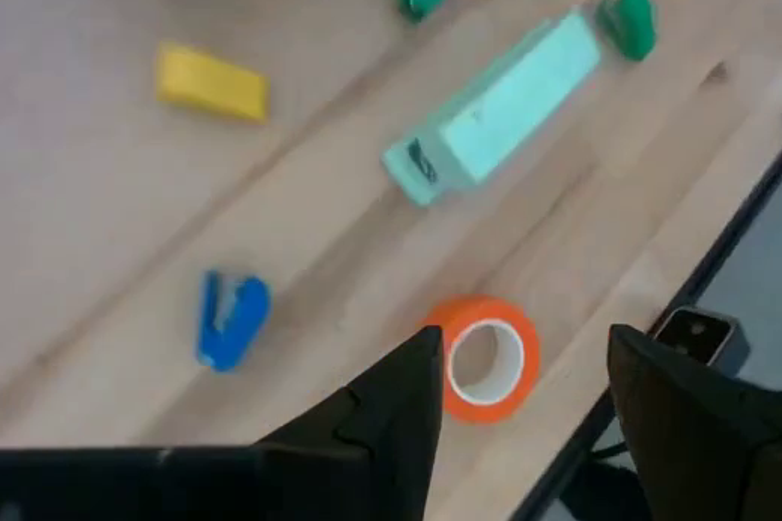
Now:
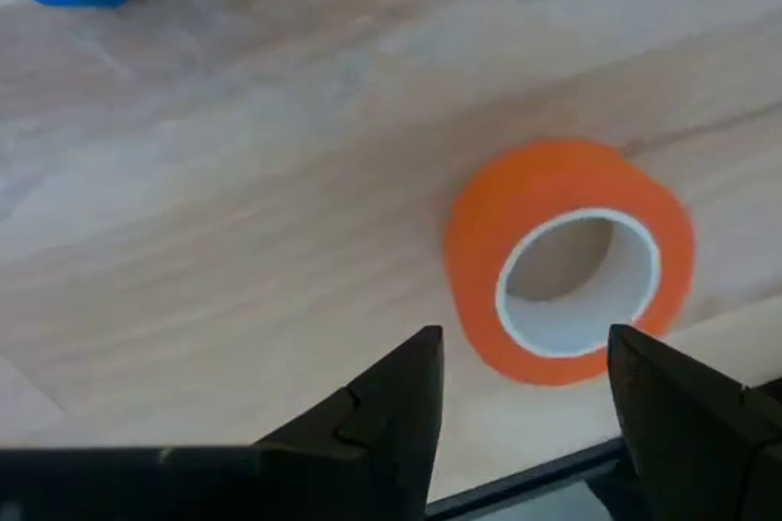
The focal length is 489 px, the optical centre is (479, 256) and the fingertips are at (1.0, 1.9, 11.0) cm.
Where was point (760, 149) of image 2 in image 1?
[535, 255]
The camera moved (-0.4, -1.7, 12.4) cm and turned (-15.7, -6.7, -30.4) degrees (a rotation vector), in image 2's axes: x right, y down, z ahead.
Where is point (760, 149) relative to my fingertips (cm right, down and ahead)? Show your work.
Match in image 1: (535, 255)
Lens distortion: small
Without the rotation = (535, 255) rotated by (15.7, 6.7, 30.4) degrees = (623, 169)
Disparity in x = 623 − 760 = -137 px
Pixels from centre = 623 − 479 = 144 px
Depth = (focal length × move right − pixels from centre × move ahead) / disparity = (489 × (-0.4) − 144 × 12.4) / (-137) = (-195.6 − 1785.6) / (-137) = -1981.2 / (-137) = 14.5 cm
Right of the camera = (x − centre x) × depth / focal length = (760 − 479) × 14.5 / 489 = 8.3 cm
Down from the camera = (y − centre y) × depth / focal length = (149 − 256) × 14.5 / 489 = -3.2 cm
From the fingertips = (right, down, depth) − fingertips = (8.3, -3.2, 14.5) − (1.0, 1.9, 11.0) = (7.3, -5.1, 3.5) cm
Between the fingers? no
